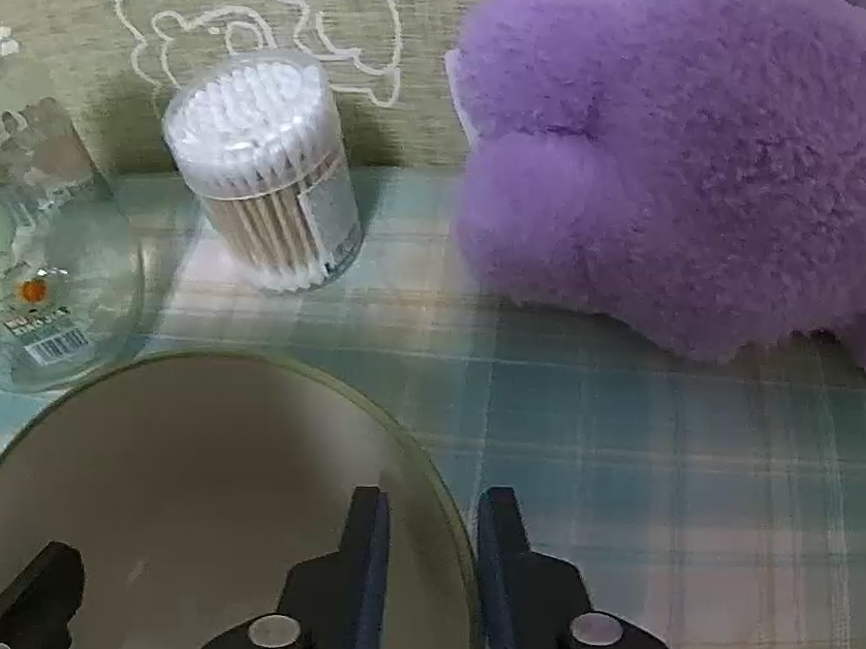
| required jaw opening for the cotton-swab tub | 5.0 cm |
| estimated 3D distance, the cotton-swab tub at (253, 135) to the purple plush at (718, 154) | 13.6 cm |
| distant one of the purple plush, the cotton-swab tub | the cotton-swab tub |
